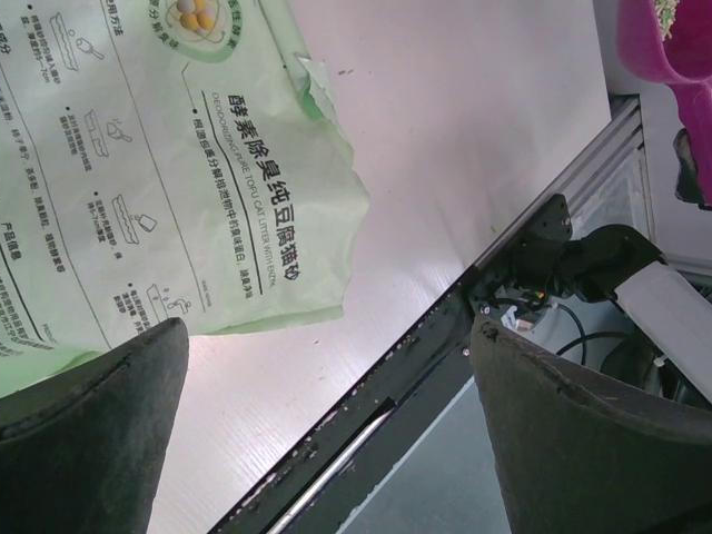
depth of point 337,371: 18.0 inches
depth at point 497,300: 22.4 inches
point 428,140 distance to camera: 18.5 inches
